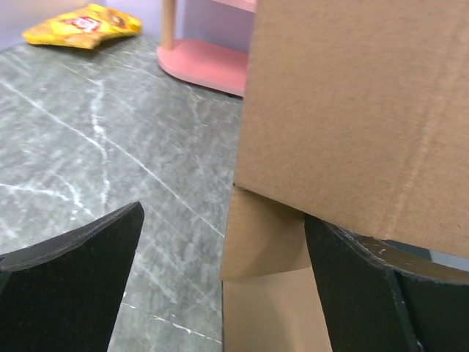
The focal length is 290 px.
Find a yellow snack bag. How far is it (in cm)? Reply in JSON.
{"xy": [95, 23], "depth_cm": 61.7}
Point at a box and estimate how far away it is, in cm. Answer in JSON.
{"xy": [354, 141], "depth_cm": 9.8}
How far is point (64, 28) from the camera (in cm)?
59.2
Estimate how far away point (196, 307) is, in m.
0.328
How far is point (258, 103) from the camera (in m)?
0.111
